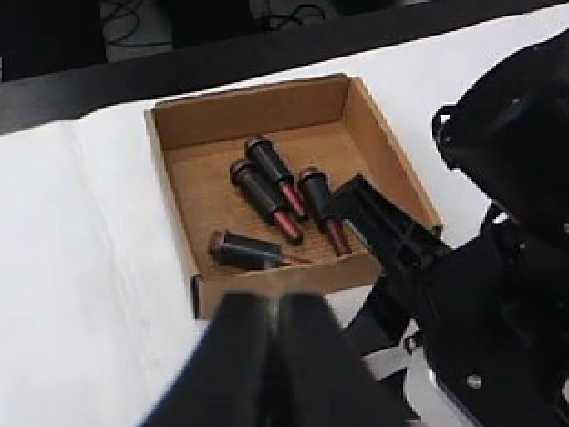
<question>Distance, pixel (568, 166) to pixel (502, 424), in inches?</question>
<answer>I get 3.8 inches.</answer>
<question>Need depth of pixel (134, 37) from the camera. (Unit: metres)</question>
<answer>Roughly 1.846 metres from the viewpoint.</answer>
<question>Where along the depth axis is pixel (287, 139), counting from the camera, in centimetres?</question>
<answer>63.6 centimetres from the camera.</answer>
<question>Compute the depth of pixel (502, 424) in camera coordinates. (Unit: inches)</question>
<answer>Approximately 13.3 inches.</answer>
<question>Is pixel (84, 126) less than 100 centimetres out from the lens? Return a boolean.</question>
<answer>True</answer>
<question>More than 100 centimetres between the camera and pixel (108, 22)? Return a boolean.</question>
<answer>True</answer>
